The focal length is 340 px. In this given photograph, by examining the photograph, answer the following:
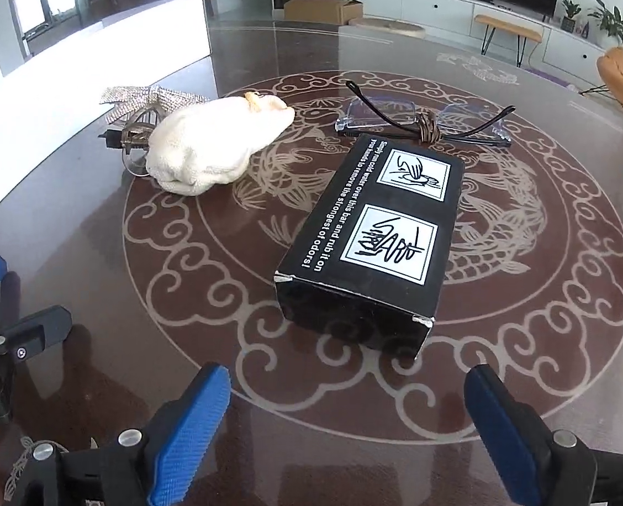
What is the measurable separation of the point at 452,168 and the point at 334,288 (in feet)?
0.30

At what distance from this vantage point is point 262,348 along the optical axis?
0.14 m

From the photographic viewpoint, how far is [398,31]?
2112 millimetres

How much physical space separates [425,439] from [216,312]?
0.343 feet

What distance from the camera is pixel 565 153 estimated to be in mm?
229

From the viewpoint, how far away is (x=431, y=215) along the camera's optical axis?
0.437 ft

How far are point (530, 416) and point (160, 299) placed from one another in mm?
161

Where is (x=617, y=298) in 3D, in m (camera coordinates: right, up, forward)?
(0.175, -0.023, 0.135)

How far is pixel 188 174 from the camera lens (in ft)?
0.60

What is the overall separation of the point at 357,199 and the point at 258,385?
0.283ft

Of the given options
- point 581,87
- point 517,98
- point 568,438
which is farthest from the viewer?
point 581,87

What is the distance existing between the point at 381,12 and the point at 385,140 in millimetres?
3089

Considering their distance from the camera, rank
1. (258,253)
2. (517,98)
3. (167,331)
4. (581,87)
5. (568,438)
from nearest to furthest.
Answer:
(568,438)
(167,331)
(258,253)
(517,98)
(581,87)

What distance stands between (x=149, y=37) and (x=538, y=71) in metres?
2.62

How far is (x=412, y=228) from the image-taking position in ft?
0.42

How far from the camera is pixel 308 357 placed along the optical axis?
0.439 feet

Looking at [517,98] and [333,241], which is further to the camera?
[517,98]

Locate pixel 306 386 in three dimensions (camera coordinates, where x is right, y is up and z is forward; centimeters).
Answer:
(-0.3, -5.2, 12.6)

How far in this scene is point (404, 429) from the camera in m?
0.11

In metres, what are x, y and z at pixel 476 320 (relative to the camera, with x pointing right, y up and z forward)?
(0.074, -0.030, 0.138)

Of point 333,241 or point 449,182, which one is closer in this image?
point 333,241

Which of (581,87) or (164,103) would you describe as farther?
(581,87)

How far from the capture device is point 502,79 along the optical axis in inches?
13.32
